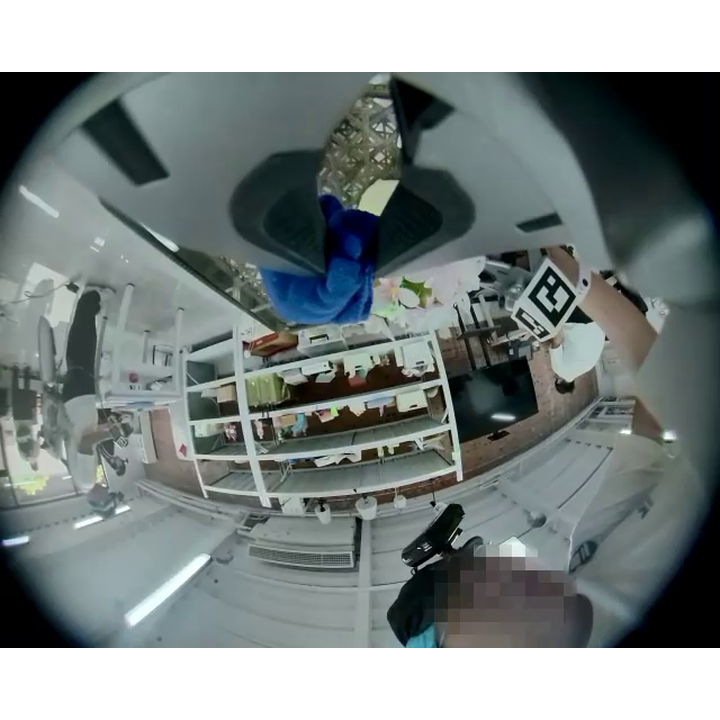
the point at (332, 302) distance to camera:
0.10 m.
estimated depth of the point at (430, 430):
1.37 m.
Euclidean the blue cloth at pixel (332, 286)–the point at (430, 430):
1.59 m.
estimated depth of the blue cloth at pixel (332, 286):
0.10 m.
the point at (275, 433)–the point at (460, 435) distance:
2.20 m.
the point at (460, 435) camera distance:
1.47 m.
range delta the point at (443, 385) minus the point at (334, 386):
-0.65 m.
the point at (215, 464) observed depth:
2.01 m.
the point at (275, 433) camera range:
2.03 m.
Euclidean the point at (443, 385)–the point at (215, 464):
3.40 m.
